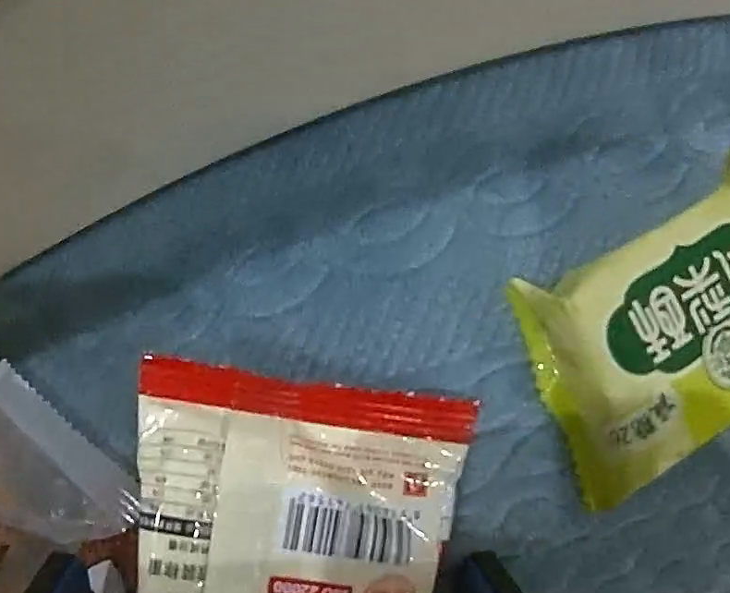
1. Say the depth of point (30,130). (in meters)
Approximately 0.085 meters.
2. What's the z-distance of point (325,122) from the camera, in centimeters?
Approximately 12.9 centimeters.
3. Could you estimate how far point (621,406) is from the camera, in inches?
Approximately 3.7 inches.
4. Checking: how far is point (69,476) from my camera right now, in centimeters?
Approximately 11.7 centimeters.
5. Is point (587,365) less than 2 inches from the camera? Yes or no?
No.
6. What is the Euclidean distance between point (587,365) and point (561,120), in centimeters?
Approximately 5.6 centimeters.
